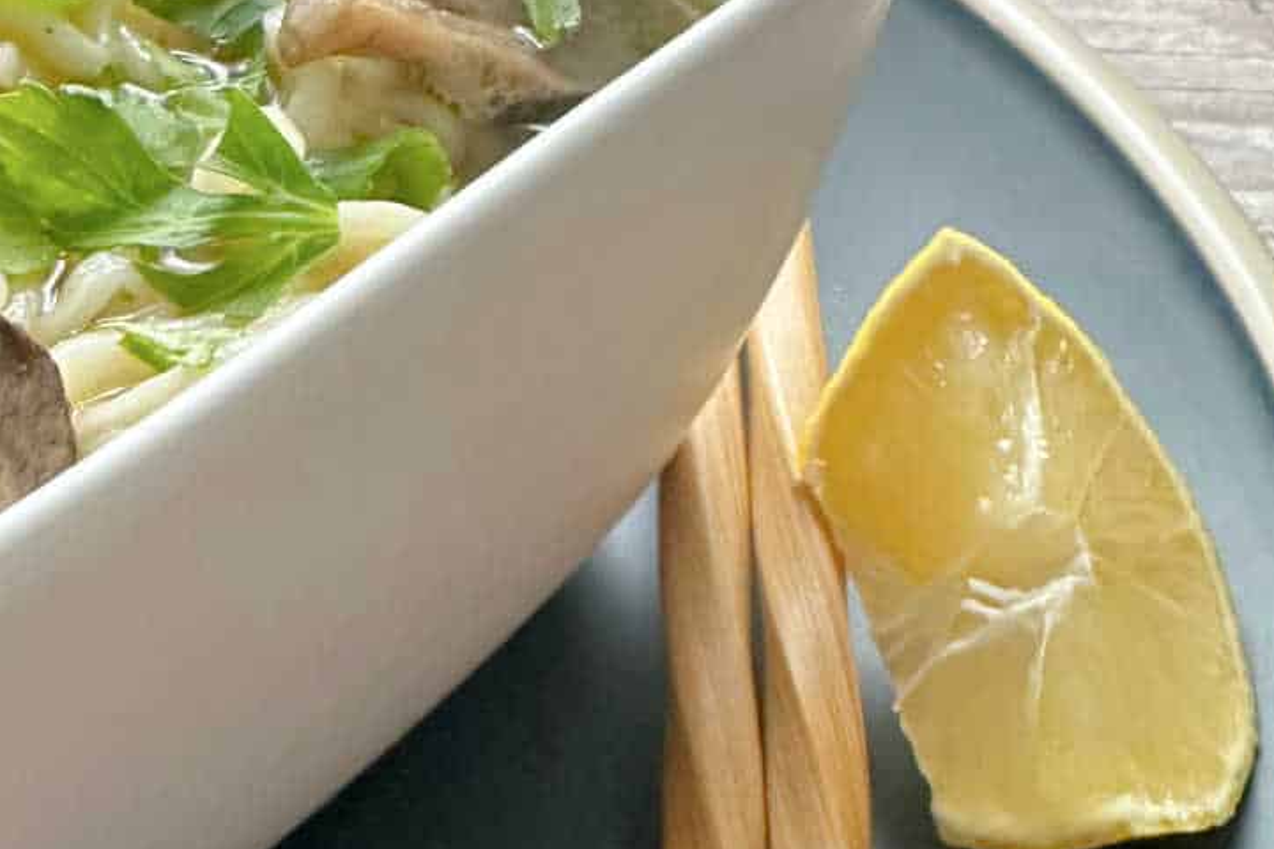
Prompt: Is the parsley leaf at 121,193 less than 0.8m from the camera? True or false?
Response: true

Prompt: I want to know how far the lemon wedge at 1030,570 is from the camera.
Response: 0.359m

